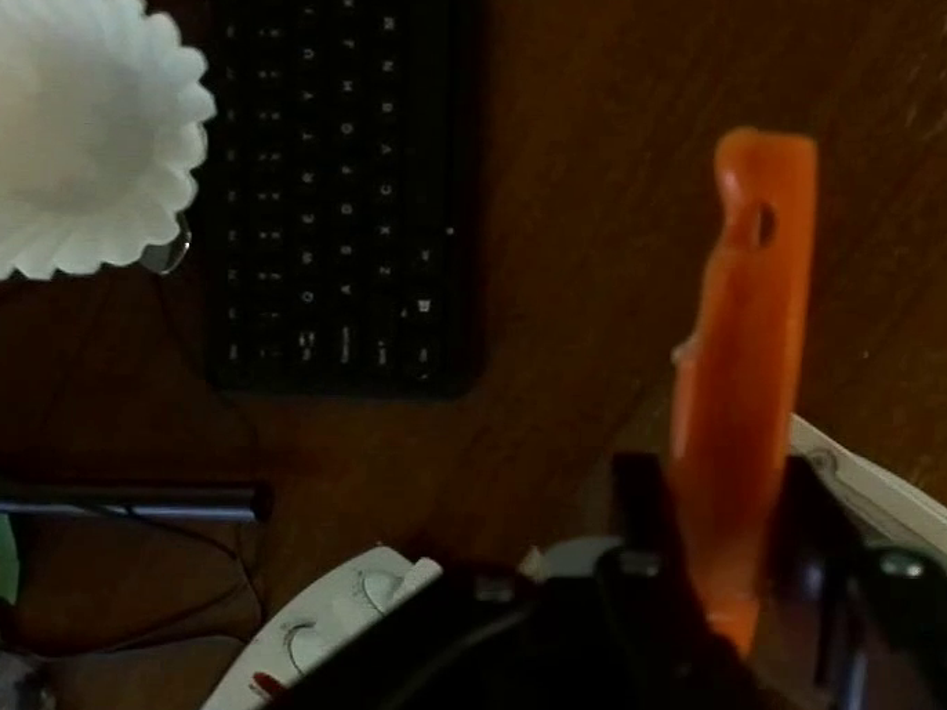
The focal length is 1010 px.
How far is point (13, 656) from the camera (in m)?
0.582
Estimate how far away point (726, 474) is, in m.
0.155
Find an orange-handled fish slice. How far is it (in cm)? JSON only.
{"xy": [739, 359], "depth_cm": 15.2}
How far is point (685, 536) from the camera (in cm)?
15.8
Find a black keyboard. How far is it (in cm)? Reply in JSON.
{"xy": [340, 173], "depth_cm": 48.3}
